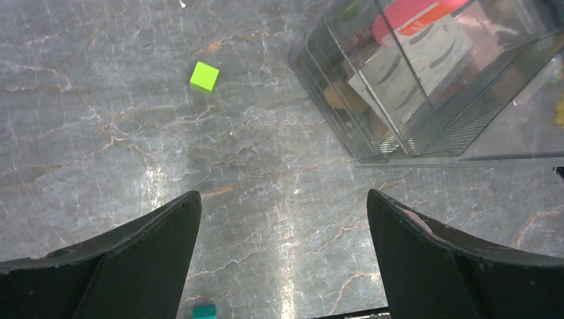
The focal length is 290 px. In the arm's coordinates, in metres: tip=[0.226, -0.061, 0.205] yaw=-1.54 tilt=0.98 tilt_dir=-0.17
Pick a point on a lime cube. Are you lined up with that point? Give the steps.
Lime cube: pixel (204, 76)
Going straight down, the gripper lands at: (237, 187)
Offset right in the picture ~ -0.039 m
Offset up in the picture ~ 0.119 m
Picture right, in the arm's axes = (cos(yaw), sin(yaw)) = (cos(-1.54), sin(-1.54)) = (0.031, -1.000)
Picture up, in the arm's axes = (-sin(yaw), cos(yaw)) = (1.000, 0.031)
Move = offset right * picture right + offset up * picture up = -0.039 * (0.031, -1.000) + 0.119 * (1.000, 0.031) = (0.118, 0.043) m
New position = tip + move = (0.226, -0.061) + (0.118, 0.043) = (0.344, -0.018) m
Length of the move = sqrt(0.118**2 + 0.043**2) = 0.126 m
Lined up (within 0.02 m)? 0.126 >= 0.02, so no
